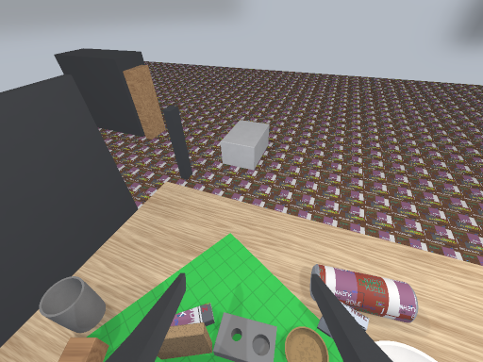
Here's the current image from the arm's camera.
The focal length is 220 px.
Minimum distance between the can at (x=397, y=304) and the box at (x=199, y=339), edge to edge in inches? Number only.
6.2

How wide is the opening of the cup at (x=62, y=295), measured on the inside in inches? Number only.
1.8

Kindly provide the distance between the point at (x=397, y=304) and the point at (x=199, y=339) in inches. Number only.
10.4

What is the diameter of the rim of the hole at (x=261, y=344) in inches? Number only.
0.9

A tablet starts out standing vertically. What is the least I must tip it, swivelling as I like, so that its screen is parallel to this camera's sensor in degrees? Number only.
41

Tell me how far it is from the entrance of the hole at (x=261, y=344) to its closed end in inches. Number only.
0.7

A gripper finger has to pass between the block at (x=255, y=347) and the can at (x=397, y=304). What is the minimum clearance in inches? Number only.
2.7

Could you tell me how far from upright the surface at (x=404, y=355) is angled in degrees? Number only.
58

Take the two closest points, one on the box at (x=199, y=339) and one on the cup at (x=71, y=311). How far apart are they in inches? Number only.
4.3

